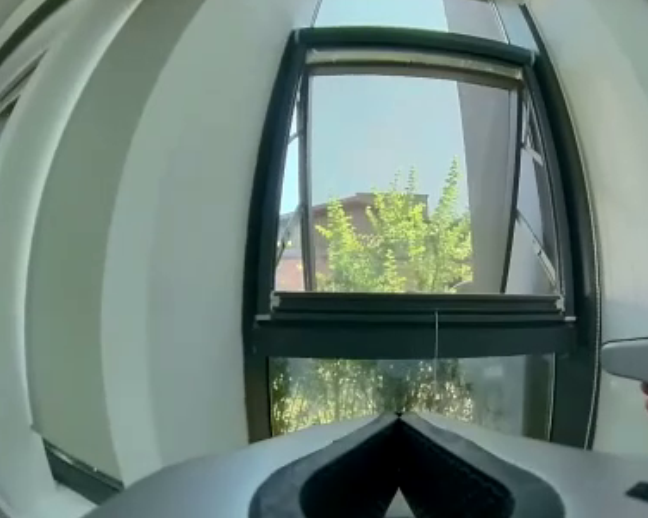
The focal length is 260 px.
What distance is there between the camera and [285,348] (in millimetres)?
533

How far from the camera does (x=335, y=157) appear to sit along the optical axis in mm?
767

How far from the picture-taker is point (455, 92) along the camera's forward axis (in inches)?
27.00

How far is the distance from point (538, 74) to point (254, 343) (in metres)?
1.055

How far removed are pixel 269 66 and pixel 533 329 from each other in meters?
0.871

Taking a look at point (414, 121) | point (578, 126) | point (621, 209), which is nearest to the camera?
point (621, 209)

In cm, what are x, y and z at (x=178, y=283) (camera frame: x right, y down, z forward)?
(-20.1, 2.9, 35.5)

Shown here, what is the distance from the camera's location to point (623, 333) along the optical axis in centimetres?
28.9

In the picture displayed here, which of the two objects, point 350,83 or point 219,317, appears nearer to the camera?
point 219,317

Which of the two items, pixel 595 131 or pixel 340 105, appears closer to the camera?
pixel 595 131

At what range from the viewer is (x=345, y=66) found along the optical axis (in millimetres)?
723

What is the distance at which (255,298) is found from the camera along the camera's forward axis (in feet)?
1.797

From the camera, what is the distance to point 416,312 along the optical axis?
0.487 metres

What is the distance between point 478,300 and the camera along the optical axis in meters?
0.468

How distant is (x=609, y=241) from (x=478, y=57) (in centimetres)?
64.1

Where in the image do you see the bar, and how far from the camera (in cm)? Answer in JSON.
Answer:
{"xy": [419, 319], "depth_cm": 48.1}

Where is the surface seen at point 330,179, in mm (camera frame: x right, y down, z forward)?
(13, -233, 769)

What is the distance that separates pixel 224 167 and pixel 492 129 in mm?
760
